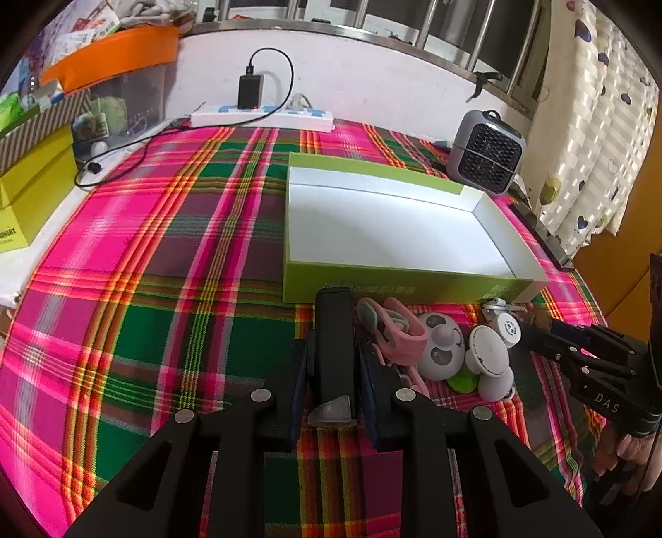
How far apart are the surface at (206, 206) and the long black rectangular bar located at (333, 331) in real space, point to point?
Answer:
17.1 centimetres.
The long black rectangular bar located at (333, 331) and the surface at (522, 210): which of them is farther from the lens?
Answer:
The surface at (522, 210).
Tell me the distance from the viewpoint to the surface at (206, 206).
Answer:
20.3 centimetres.
closer one? the surface at (380, 459) / the surface at (317, 65)
Answer:
The surface at (380, 459).
